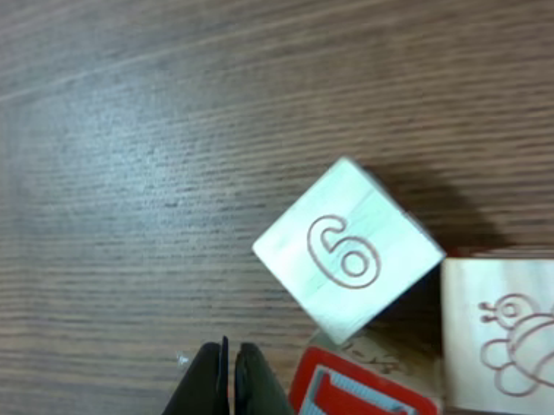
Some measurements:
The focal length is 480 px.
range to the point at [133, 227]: 6.1 inches.
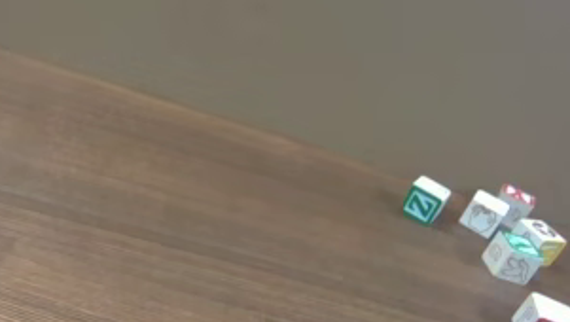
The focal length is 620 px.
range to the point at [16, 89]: 20.5 inches.
